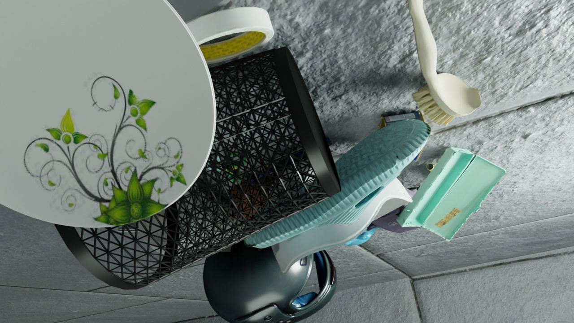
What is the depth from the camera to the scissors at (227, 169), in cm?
70.8
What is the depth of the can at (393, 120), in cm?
63.5
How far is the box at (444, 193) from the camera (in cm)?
80.2
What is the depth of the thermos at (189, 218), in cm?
77.6
